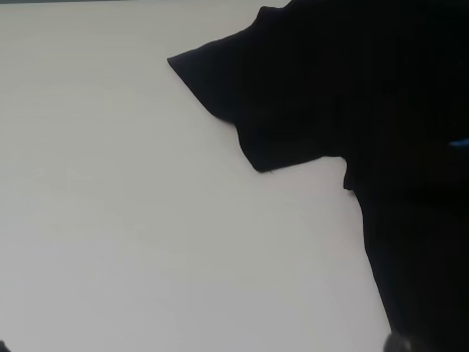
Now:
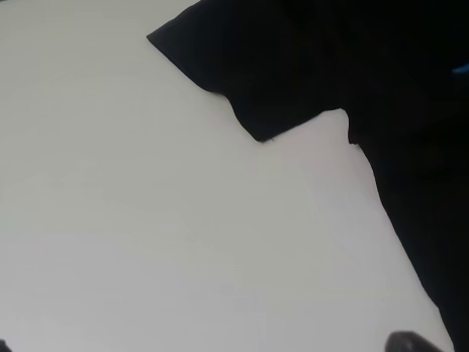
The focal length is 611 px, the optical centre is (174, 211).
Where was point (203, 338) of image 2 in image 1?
[174, 345]
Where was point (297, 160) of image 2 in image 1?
[293, 196]
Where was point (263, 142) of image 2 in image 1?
[262, 173]
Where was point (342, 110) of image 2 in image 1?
[341, 158]
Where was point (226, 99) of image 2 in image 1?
[235, 129]
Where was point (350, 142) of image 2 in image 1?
[344, 187]
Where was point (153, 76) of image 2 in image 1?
[167, 96]
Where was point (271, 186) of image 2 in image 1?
[264, 215]
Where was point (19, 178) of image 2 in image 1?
[20, 164]
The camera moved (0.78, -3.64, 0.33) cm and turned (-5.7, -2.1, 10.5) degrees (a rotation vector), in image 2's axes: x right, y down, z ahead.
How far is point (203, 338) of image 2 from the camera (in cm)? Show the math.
Match in image 1: (174, 345)
Lens distortion: small
Without the rotation = (174, 345) rotated by (5.7, 2.1, -10.5) degrees = (215, 279)
Parallax in y = 279 - 338 = -59 px
Pixels from centre = 279 - 211 = 68 px
Depth = (focal length × move down - pixels from centre × move ahead) / parallax = (611 × (-3.64) - 68 × 0.33) / (-59) = (-2224.04 - 22.44) / (-59) = -2246.48 / (-59) = 38.1 cm
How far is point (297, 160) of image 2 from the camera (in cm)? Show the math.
Match in image 1: (293, 196)
Lens distortion: small
Without the rotation = (293, 196) rotated by (5.7, 2.1, -10.5) degrees = (307, 111)
Parallax in y = 111 - 160 = -49 px
Pixels from centre = 111 - 211 = -100 px
Depth = (focal length × move down - pixels from centre × move ahead) / parallax = (611 × (-3.64) - (-100) × 0.33) / (-49) = (-2224.04 - (-33)) / (-49) = -2191.04 / (-49) = 44.7 cm
